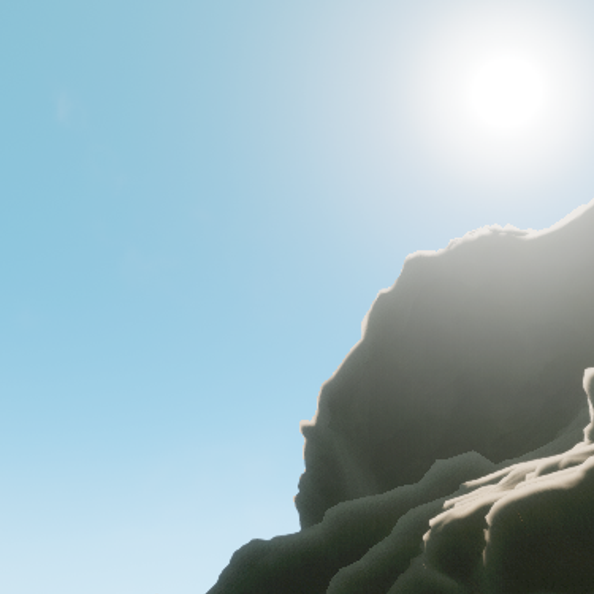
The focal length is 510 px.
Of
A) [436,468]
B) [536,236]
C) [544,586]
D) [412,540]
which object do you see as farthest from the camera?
[536,236]

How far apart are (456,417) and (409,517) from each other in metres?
22.6

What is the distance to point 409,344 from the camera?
40106 mm

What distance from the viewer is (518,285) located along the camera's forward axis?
39.3m

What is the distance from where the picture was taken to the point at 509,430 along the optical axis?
35734 millimetres

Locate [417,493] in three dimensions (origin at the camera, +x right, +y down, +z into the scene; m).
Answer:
(5.28, 9.03, 23.44)

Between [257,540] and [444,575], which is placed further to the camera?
[257,540]

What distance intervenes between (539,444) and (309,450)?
2647 centimetres

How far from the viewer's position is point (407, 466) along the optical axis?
36.8 m

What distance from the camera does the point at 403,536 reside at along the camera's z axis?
15.6 metres

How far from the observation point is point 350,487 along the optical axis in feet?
150

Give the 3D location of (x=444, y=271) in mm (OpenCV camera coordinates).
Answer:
(11685, -1833, 43664)

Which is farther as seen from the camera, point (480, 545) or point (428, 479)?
point (428, 479)

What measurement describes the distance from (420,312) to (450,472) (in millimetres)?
18524

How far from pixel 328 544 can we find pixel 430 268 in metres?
26.5

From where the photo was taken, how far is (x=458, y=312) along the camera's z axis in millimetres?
38952

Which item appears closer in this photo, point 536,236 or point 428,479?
point 428,479

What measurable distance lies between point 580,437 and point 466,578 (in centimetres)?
1652

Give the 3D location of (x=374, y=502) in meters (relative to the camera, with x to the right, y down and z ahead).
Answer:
(3.41, 9.60, 23.52)

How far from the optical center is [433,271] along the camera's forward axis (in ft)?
144

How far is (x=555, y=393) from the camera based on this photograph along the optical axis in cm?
3527

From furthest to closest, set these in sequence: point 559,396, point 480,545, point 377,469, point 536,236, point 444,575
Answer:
1. point 536,236
2. point 377,469
3. point 559,396
4. point 444,575
5. point 480,545

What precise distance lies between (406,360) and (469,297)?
6.57 meters
